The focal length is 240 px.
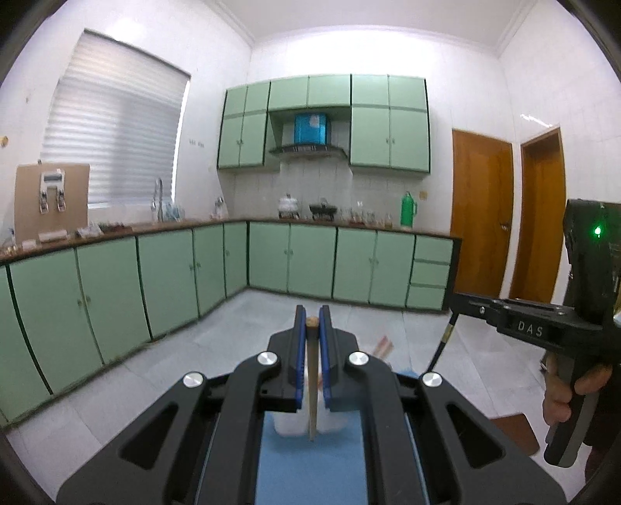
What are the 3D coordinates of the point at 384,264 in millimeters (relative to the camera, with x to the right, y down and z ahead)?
(661, 85, 2119)

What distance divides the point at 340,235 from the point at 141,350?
6.206 feet

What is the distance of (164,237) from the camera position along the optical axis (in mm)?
1342

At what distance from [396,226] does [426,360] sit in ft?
4.423

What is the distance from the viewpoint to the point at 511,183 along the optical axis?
2.047 meters

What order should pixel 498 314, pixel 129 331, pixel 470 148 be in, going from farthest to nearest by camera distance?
pixel 470 148 > pixel 129 331 > pixel 498 314

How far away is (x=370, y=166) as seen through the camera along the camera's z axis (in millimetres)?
2113

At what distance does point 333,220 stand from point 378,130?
1020 millimetres

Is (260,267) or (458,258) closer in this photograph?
(458,258)

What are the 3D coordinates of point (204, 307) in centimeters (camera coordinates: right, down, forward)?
(-88.4, 43.1, 179.4)

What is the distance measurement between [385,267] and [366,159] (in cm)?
101.9

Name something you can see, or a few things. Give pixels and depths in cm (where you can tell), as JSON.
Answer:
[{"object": "mat", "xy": [310, 470]}, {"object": "tan wooden chopstick", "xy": [312, 384]}, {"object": "dark stick", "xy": [442, 342]}, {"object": "translucent white plastic container", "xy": [289, 423], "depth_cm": 34.6}, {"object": "green thermos bottle", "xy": [407, 210], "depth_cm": 204.2}]

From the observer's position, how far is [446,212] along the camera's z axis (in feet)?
7.763

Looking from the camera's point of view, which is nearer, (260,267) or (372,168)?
(372,168)

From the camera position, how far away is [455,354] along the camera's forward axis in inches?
54.43

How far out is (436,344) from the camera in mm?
1535

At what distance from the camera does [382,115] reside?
1952 mm

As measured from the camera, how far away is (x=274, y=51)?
2477 mm
